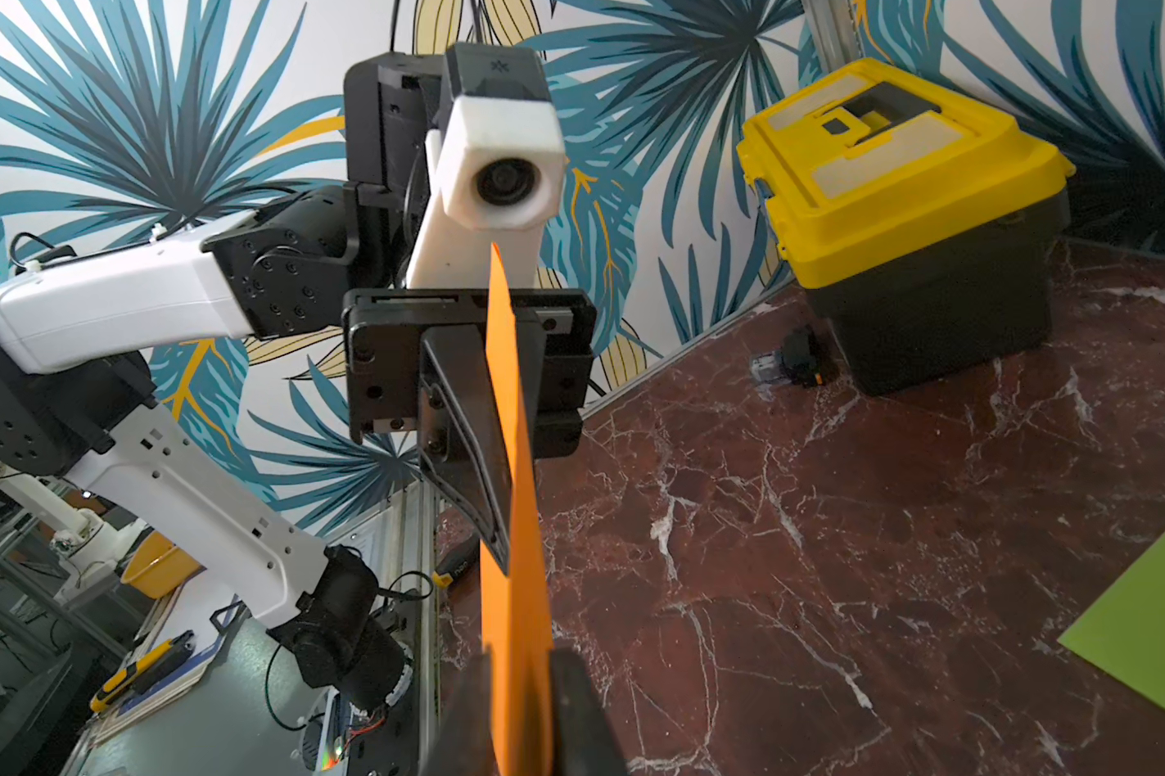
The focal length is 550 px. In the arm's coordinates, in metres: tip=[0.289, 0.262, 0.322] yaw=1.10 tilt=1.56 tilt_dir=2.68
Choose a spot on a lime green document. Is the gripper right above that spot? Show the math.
Lime green document: pixel (1140, 633)
Spot straight below the gripper: (521, 680)
Error right in the image ≈ 0.217 m
Error up in the image ≈ 0.142 m
Image right, in the arm's axes = (cos(yaw), sin(yaw)) = (cos(1.10), sin(1.10)) = (0.454, 0.891)
Image up, in the arm's axes = (-sin(yaw), cos(yaw)) = (-0.891, 0.454)
Move = error right · image right + error up · image up = 0.217 · (0.454, 0.891) + 0.142 · (-0.891, 0.454) = (-0.028, 0.258) m
Target = tip + move = (0.289, 0.262) + (-0.028, 0.258) = (0.261, 0.520) m
Distance to move = √((-0.028)² + 0.258²) = 0.260 m
Lined up (within 0.02 m)? 0.260 ≥ 0.02, so no
